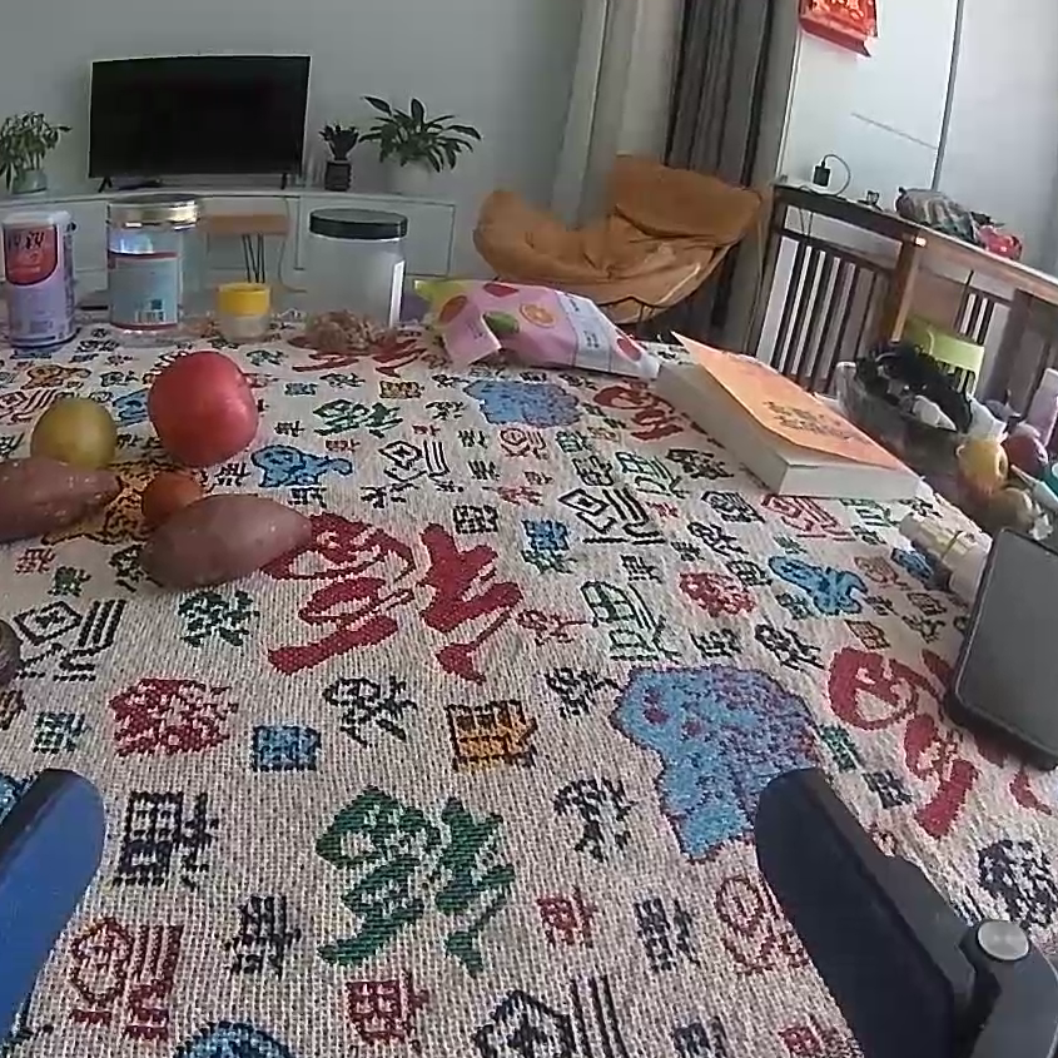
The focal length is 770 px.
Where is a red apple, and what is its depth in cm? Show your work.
Position in the image: (200, 406)
Opposite edges: (155, 428), (252, 389)
Size in the image = √((252 − 155)² + (428 − 389)²) = 105 px
True size ≈ 6.0 cm
Distance = focal length × true size / size in the image = 770 × 6.0 / 105 = 44.0 cm
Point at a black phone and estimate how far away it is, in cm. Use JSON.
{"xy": [1023, 644], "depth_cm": 31.4}
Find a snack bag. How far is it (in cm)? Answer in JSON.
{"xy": [527, 326], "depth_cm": 62.8}
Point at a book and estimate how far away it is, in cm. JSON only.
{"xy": [789, 427], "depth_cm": 50.8}
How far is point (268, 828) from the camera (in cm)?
23.4
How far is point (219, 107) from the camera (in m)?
2.55
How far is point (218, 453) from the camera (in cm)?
42.5
